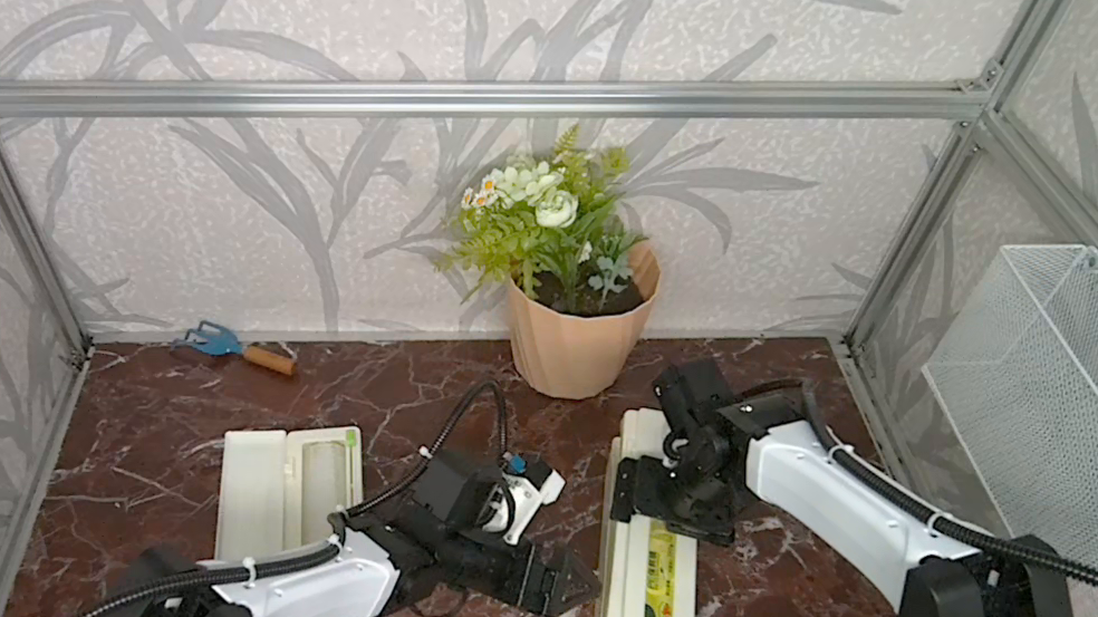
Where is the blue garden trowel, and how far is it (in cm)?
(205, 337), 124.4 cm
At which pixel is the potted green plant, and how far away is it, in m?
(548, 224), 0.941 m
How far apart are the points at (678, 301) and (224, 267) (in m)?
0.671
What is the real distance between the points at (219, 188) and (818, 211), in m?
0.804
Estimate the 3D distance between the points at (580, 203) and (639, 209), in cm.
16.6
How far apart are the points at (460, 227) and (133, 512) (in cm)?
54.6
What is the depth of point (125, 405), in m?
1.158
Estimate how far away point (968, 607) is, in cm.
47.7
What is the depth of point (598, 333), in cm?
104.3
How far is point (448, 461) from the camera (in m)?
0.720
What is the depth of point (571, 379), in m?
1.113
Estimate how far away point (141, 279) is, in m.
1.186
